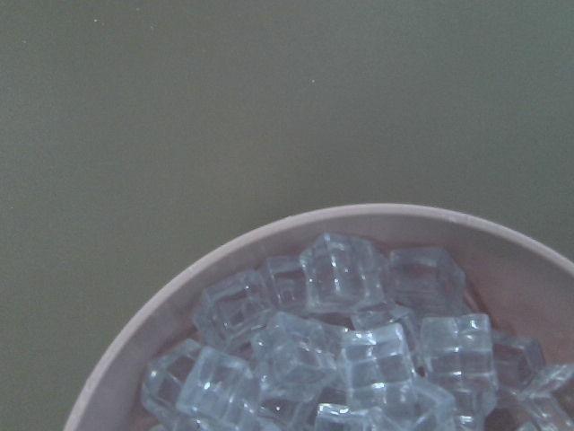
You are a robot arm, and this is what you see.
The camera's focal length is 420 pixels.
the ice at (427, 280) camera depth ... 16 cm
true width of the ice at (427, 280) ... 3 cm
